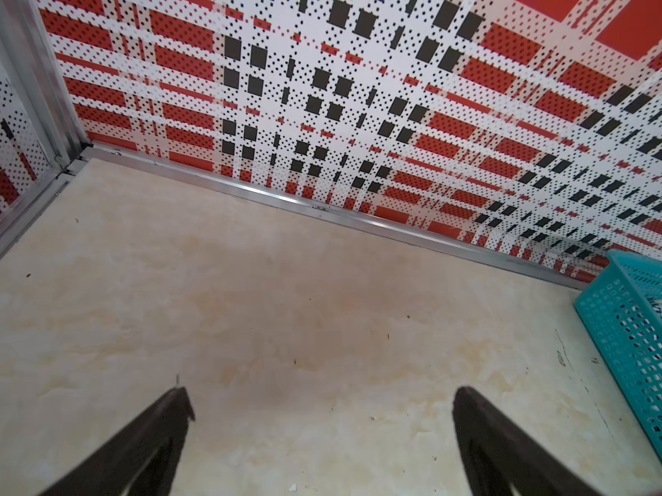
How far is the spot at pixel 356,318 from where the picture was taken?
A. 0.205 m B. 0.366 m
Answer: B.
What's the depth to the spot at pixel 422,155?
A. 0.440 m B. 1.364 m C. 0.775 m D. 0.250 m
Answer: A.
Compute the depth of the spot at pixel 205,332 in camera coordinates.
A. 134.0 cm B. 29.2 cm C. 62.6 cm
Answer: B.
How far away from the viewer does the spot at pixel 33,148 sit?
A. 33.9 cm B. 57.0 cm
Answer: A.
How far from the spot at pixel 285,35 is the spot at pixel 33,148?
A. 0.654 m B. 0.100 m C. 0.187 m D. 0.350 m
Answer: D.
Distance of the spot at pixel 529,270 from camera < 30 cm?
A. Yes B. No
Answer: B.
